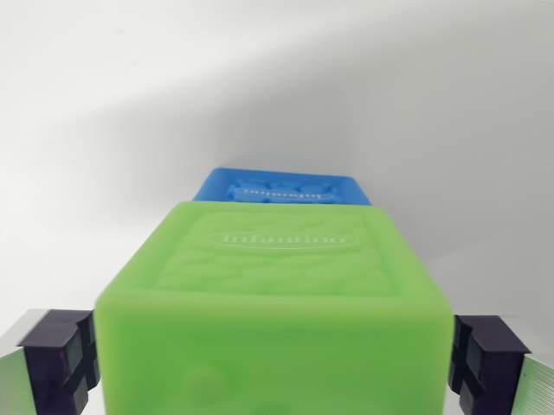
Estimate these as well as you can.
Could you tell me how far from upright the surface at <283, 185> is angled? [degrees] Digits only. 4
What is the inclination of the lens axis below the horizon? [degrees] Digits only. 74
